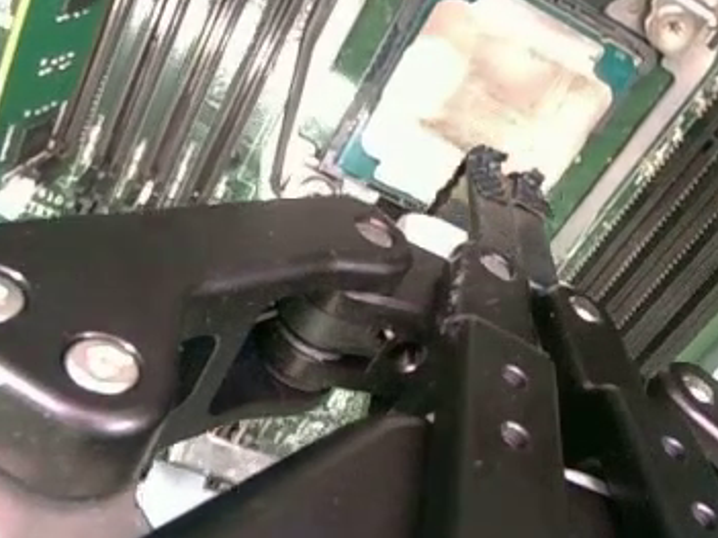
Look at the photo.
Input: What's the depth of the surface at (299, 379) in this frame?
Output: ~11.0 centimeters.
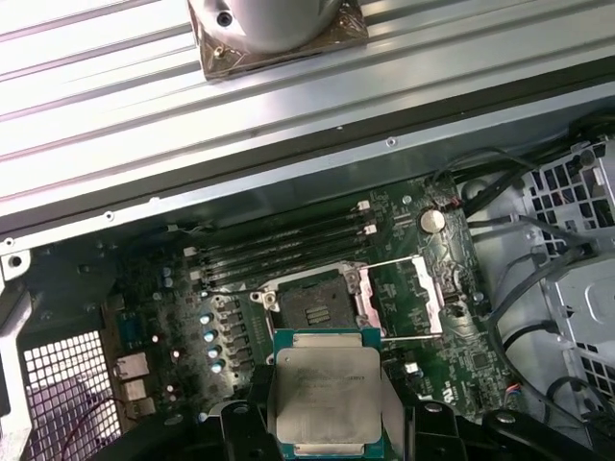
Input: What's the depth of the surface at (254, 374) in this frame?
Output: ~14.9 centimeters.
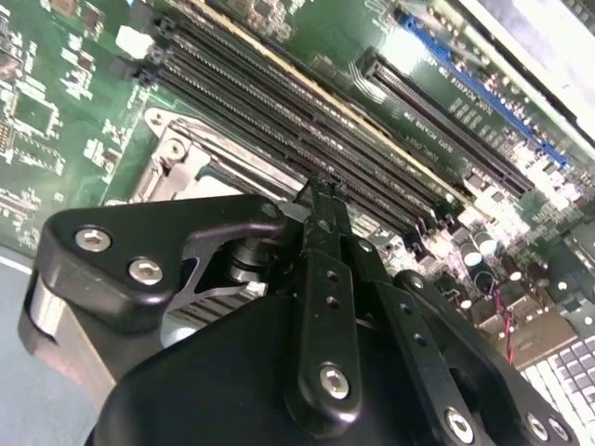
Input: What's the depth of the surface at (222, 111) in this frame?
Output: ~14.9 centimeters.
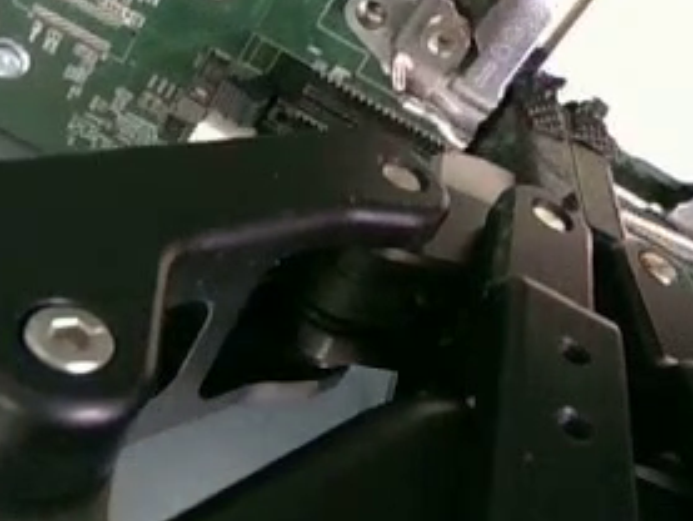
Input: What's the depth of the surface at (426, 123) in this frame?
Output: ~18.4 centimeters.
